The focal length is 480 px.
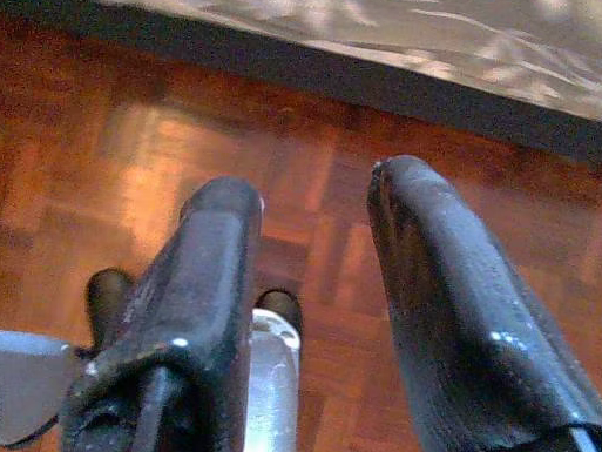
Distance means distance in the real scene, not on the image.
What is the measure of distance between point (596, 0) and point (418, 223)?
1.270 feet

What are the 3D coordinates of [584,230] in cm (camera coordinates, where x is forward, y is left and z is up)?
(73.5, -45.0, -0.8)

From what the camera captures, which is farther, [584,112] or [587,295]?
[587,295]

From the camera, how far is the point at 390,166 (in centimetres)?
9.3

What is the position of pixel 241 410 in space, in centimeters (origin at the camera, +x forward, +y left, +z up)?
(6.8, 0.9, -2.7)

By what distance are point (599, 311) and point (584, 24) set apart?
52.7 centimetres

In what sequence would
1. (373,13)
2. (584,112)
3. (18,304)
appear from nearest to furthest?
(373,13) < (584,112) < (18,304)

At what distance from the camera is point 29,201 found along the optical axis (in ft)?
2.162

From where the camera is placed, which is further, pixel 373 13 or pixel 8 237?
pixel 8 237

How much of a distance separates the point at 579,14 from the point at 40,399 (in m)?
0.528

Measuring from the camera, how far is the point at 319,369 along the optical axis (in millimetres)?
691

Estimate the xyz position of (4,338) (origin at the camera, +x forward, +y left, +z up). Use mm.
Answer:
(352, 226, -86)

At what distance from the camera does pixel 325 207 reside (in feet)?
2.294

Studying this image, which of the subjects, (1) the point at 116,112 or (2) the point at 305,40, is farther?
(1) the point at 116,112

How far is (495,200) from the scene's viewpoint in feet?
2.363

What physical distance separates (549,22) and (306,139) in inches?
14.60

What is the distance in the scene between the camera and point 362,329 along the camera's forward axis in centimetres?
70.0

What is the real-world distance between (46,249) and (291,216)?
0.351 m

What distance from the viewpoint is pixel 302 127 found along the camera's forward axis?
69.3 centimetres

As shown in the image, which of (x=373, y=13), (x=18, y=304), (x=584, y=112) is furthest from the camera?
(x=18, y=304)

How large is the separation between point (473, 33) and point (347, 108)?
0.296 m

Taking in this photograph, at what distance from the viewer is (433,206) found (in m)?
0.073

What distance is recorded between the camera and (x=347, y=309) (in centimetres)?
69.9
